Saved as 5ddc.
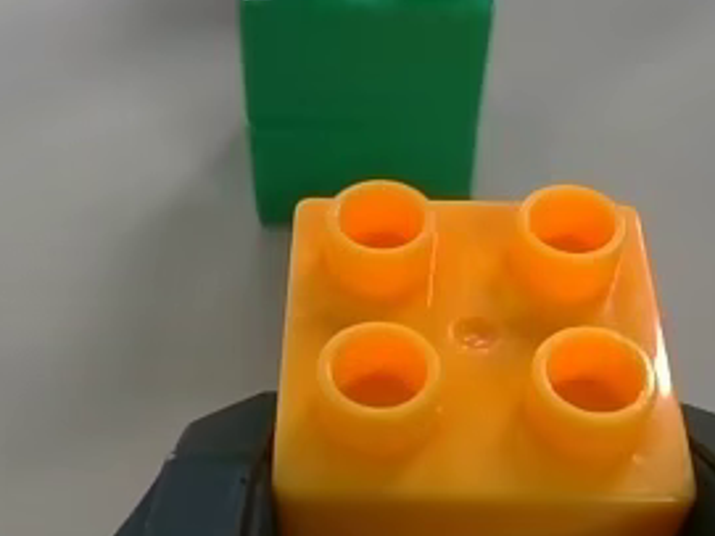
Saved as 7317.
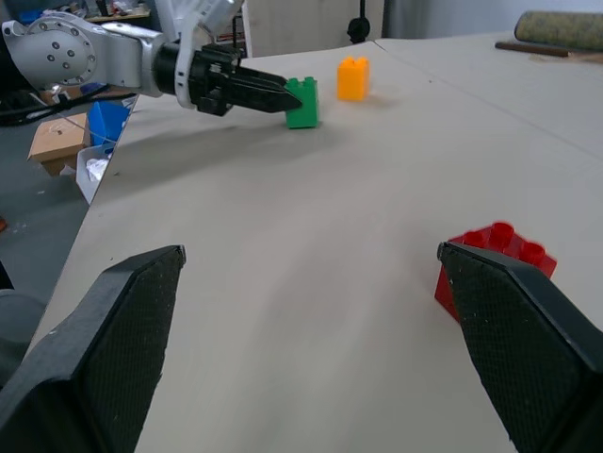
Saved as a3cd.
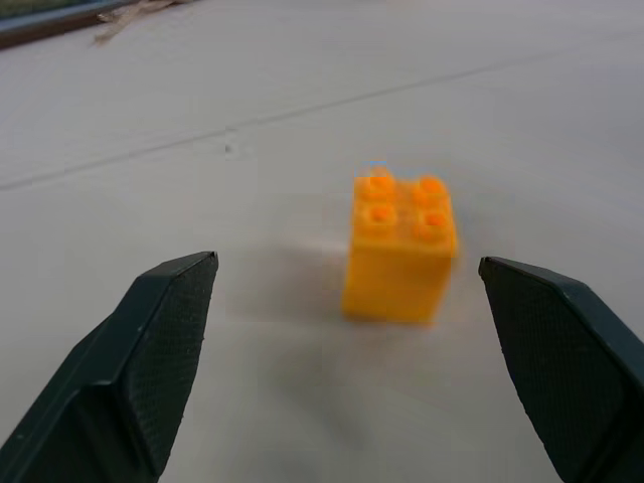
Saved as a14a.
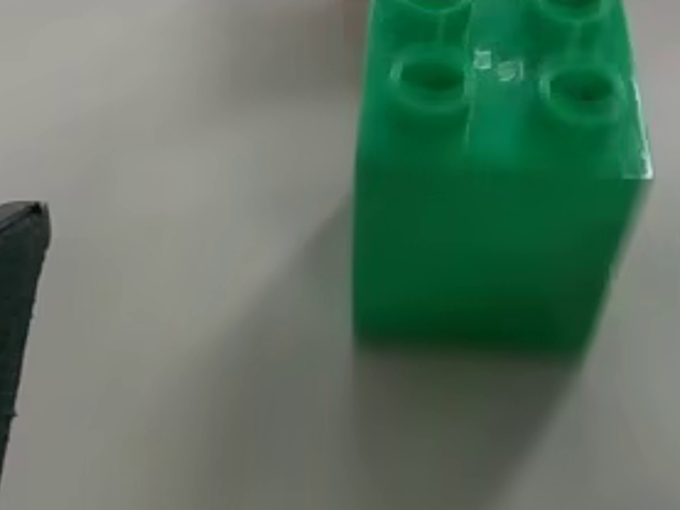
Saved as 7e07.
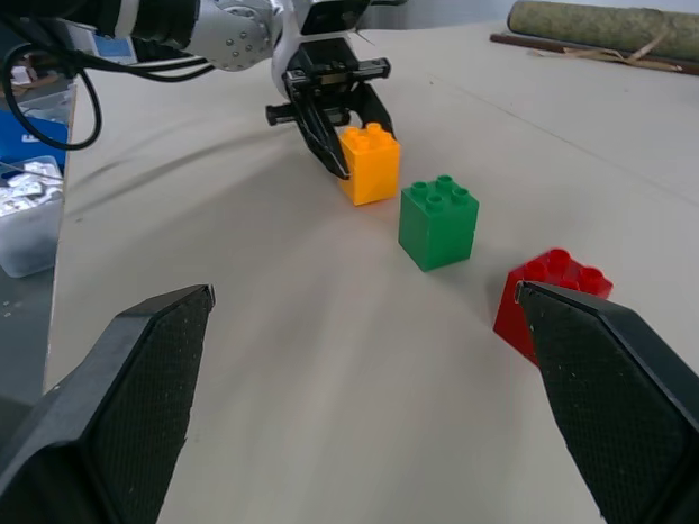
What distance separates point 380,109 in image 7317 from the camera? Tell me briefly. Roughly 0.41 meters from the viewpoint.
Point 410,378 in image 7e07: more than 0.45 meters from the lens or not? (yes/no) no
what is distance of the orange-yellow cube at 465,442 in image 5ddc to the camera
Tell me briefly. 0.08 meters or so.
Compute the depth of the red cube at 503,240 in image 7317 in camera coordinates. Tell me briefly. Roughly 0.16 meters.
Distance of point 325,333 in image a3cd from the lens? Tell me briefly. Roughly 0.13 meters.
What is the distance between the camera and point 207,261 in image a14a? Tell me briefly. Depth: 0.14 meters.
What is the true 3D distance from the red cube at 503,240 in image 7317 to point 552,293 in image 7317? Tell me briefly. Straight line: 0.11 meters.
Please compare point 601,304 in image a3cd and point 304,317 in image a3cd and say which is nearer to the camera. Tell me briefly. Point 601,304 in image a3cd is nearer the lens.
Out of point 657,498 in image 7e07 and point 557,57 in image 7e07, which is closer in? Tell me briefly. That would be point 657,498 in image 7e07.
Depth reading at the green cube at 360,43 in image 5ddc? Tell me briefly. Roughly 0.13 meters from the viewpoint.
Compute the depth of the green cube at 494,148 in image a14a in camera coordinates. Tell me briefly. Looks like 0.11 meters.
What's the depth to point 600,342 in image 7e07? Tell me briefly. 0.07 meters, roughly.
